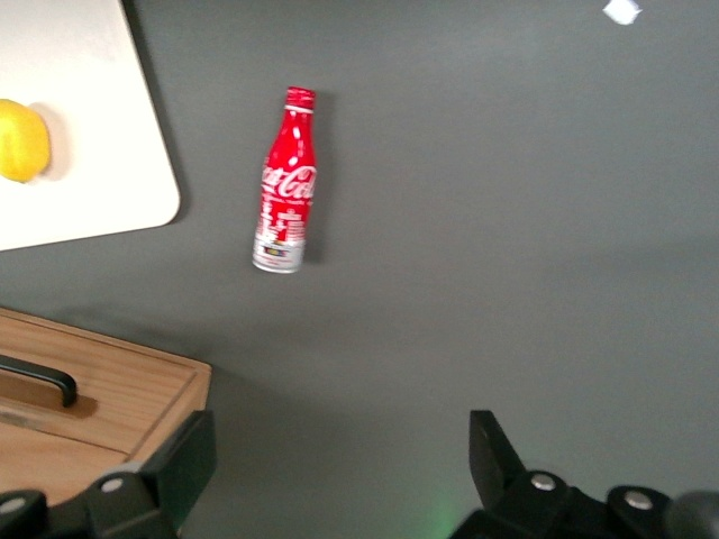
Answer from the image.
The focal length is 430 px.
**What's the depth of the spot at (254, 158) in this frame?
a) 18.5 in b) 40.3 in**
a)

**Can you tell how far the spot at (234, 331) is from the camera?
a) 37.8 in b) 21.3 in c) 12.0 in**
b)

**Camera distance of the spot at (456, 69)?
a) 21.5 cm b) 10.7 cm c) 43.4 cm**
c)

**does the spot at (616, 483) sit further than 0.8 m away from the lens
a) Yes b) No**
b)

